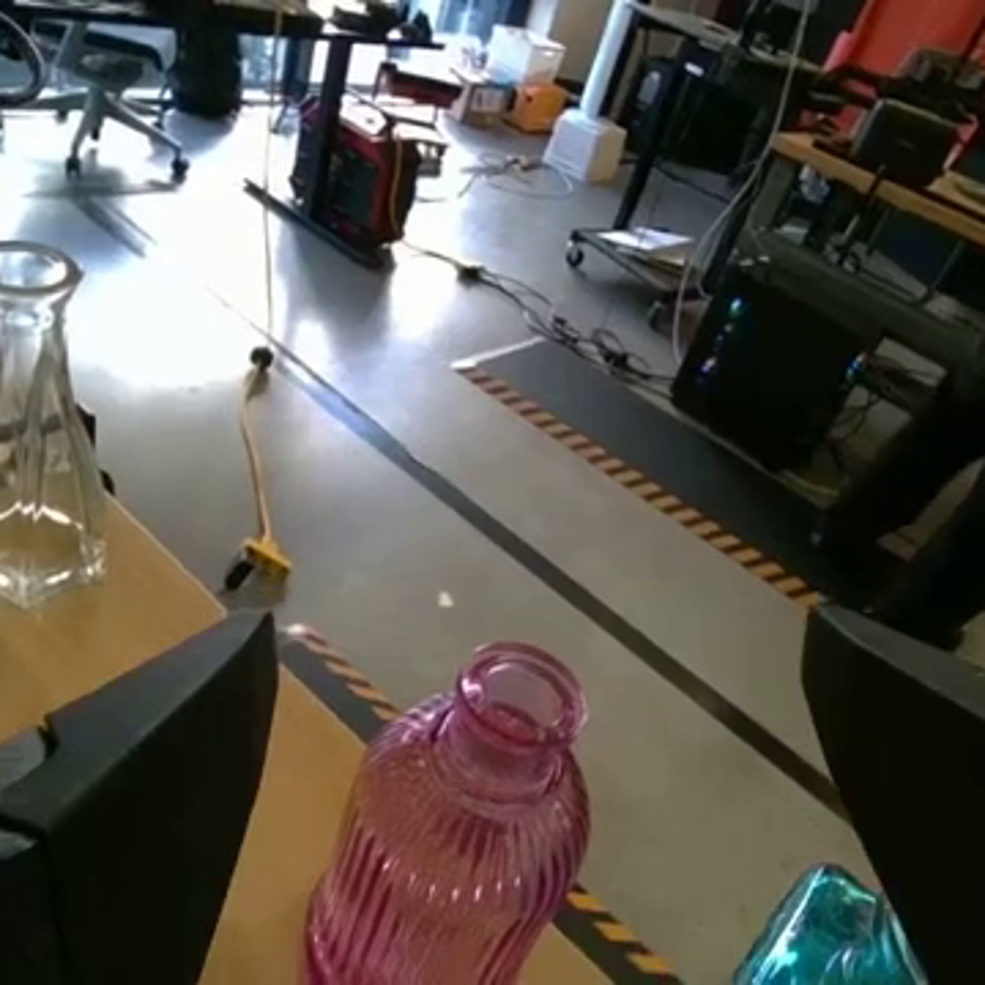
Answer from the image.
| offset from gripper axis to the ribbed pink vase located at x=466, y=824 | left 0 in, then down 3 in |
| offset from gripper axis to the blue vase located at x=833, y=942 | right 3 in, then down 5 in |
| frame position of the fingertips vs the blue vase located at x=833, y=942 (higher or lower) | higher |
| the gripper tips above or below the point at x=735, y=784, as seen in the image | above |
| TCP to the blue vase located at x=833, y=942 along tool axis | 3 in |
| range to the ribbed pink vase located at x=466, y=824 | 8 in |
